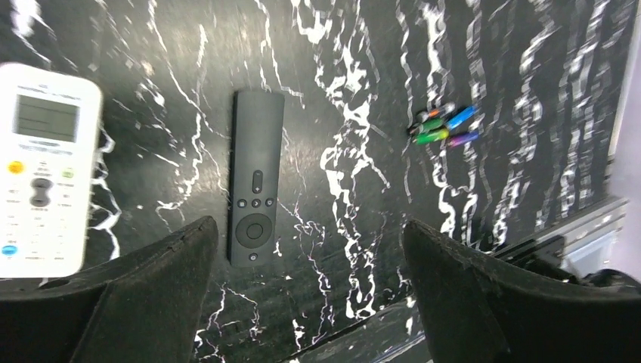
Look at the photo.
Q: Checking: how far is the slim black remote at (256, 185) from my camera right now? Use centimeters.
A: 26.8 cm
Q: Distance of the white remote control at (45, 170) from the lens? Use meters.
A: 0.196 m
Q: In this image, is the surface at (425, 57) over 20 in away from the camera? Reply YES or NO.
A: NO
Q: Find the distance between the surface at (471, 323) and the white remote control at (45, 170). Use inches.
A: 9.3 in
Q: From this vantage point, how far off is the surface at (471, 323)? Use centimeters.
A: 8.5 cm
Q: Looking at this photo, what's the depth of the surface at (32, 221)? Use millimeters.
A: 200 mm
